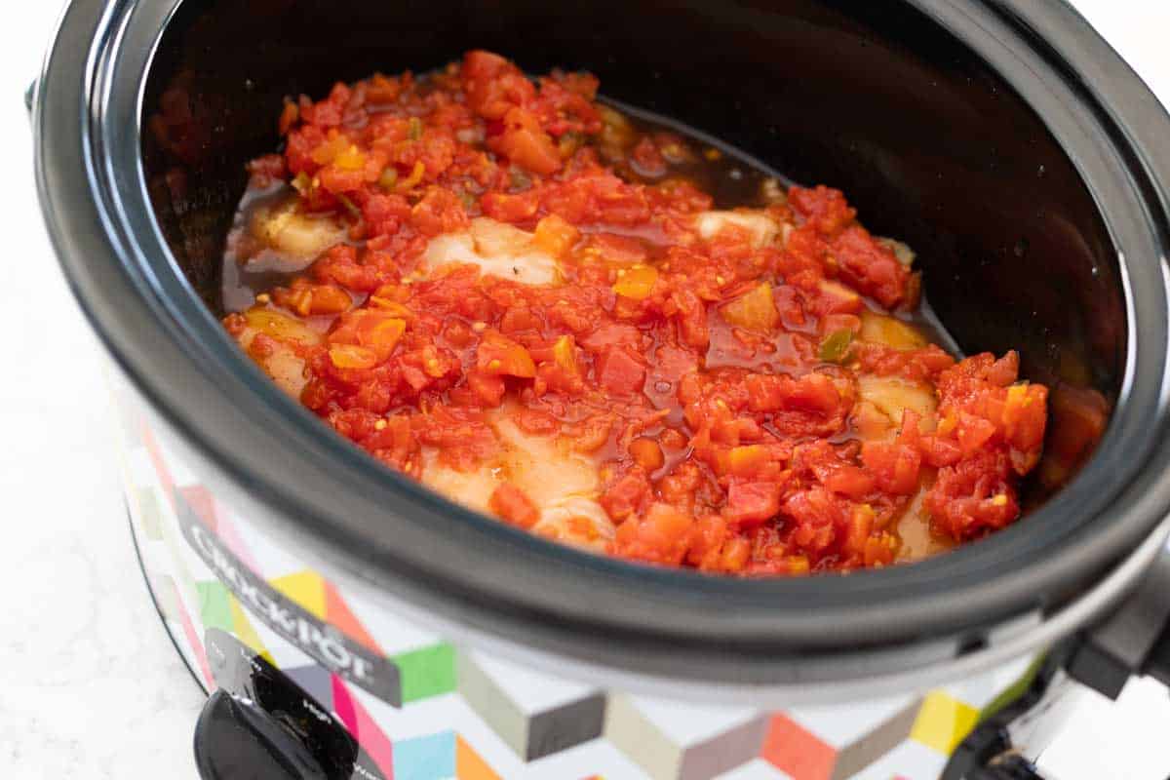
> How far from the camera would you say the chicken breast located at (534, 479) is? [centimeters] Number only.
61.1
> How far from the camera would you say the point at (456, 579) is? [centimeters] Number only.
49.0
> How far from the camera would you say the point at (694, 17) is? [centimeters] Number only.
71.0
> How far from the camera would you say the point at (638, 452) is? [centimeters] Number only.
62.1
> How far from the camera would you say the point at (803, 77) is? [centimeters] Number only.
70.3
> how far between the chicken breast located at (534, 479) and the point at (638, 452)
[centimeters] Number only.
3.1
